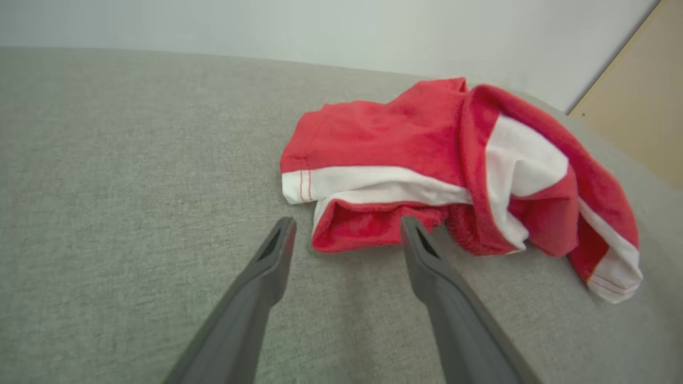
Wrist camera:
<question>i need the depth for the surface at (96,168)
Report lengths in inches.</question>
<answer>Somewhere near 5.4 inches.</answer>
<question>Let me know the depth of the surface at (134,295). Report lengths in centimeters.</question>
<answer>Roughly 10.0 centimeters from the viewpoint.</answer>
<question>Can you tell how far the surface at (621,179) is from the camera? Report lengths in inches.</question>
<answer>About 11.5 inches from the camera.</answer>
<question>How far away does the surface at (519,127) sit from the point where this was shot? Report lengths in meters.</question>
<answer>Its depth is about 0.126 meters.</answer>
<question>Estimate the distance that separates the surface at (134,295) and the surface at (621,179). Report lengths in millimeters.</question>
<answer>Close to 459 millimeters.</answer>
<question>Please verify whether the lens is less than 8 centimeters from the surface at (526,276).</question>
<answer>no</answer>
